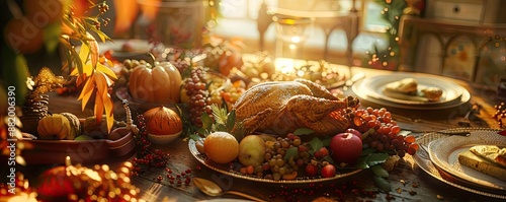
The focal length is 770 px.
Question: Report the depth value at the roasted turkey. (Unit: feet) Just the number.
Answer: 5.9

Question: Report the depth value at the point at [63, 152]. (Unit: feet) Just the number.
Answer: 5.7

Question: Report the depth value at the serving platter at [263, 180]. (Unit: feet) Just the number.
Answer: 5.5

